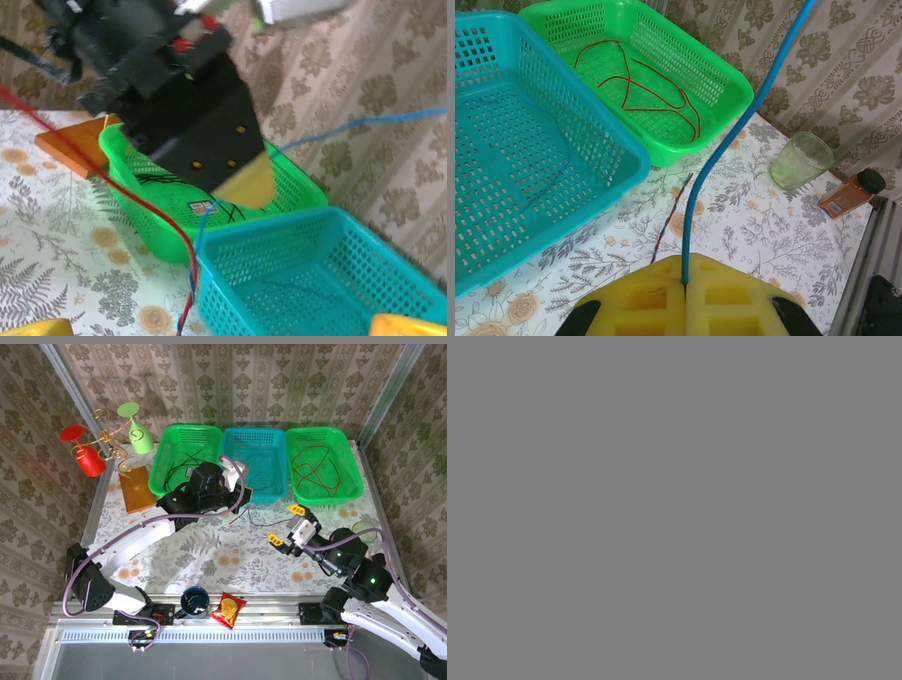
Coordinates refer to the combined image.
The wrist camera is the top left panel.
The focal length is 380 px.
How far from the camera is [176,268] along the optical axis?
0.533 metres

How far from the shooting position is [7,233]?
46.8 cm

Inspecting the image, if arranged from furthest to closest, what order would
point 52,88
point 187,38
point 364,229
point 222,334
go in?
point 52,88, point 364,229, point 222,334, point 187,38

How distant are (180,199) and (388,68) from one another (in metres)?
0.417

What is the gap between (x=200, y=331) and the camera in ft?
1.507

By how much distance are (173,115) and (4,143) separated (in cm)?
55.3

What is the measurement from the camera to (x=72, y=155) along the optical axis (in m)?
0.630

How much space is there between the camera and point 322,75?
72.0 cm

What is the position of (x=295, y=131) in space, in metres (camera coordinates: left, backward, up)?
(-0.145, -0.768, 0.073)

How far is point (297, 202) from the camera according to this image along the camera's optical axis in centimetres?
73.3

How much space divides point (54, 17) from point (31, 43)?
0.666 m

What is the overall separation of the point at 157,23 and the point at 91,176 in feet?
1.640

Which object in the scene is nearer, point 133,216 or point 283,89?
point 133,216

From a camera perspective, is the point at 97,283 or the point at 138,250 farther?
the point at 138,250

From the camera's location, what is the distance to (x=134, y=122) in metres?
0.172

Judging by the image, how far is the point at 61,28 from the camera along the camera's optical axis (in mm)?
176

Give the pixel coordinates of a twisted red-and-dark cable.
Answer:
(186, 307)

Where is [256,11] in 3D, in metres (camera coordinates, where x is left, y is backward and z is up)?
(-0.016, -0.188, 0.076)
